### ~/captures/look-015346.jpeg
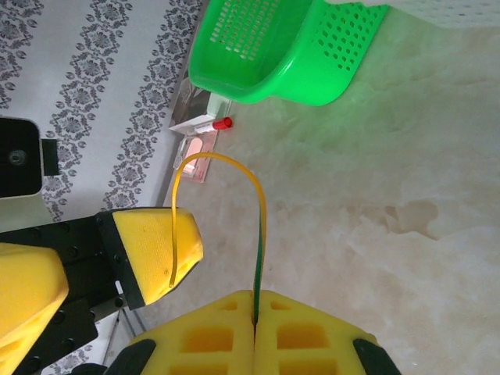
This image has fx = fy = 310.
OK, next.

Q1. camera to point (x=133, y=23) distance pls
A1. 63.2 centimetres

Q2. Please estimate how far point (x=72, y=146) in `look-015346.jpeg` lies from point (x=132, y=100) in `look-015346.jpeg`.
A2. 15.5 centimetres

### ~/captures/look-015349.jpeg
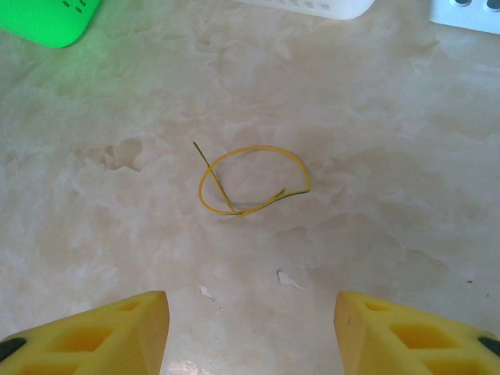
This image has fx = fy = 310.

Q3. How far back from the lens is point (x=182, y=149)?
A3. 22.1 centimetres

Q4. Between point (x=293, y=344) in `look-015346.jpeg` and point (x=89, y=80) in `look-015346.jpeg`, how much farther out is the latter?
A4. 53.0 centimetres

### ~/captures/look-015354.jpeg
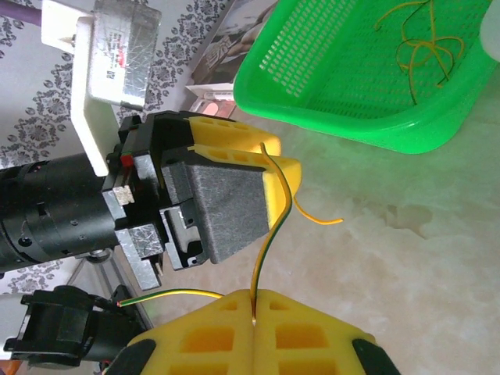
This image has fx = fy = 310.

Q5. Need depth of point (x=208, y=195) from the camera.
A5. 14.0 centimetres

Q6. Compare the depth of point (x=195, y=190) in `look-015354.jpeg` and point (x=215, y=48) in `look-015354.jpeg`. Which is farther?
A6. point (x=215, y=48) in `look-015354.jpeg`

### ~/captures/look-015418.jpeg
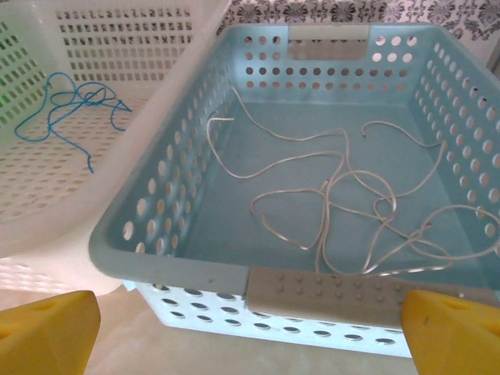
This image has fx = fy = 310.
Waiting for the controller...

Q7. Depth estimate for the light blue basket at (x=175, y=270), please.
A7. 10.8 centimetres

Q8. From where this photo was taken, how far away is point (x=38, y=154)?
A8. 29.4 centimetres

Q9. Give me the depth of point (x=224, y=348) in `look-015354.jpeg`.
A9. 7.3 centimetres

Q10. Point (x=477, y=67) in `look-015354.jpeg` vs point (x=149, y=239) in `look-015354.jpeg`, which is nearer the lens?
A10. point (x=149, y=239) in `look-015354.jpeg`

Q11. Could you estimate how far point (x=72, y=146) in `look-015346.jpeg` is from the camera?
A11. 60.0 centimetres

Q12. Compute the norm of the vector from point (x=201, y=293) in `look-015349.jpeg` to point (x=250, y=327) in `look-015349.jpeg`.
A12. 3.7 centimetres

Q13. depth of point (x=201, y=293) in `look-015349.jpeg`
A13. 19.0 centimetres

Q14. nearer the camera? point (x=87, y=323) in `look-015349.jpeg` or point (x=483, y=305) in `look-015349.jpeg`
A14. point (x=87, y=323) in `look-015349.jpeg`

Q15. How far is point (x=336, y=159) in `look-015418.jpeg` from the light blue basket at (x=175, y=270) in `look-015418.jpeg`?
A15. 19.8 centimetres

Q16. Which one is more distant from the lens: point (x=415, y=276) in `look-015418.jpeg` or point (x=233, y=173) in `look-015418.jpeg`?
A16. point (x=233, y=173) in `look-015418.jpeg`

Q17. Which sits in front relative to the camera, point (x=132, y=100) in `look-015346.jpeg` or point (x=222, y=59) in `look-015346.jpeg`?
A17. point (x=222, y=59) in `look-015346.jpeg`

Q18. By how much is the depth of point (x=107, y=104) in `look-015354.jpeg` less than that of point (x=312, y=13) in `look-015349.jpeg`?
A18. 4.7 centimetres

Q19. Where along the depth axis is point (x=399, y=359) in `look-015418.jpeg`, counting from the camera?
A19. 15.8 centimetres

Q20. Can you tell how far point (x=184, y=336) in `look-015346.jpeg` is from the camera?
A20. 6.7 centimetres

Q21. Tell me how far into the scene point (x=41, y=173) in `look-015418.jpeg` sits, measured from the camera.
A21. 27.3 centimetres

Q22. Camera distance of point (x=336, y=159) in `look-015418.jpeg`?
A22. 26.8 centimetres

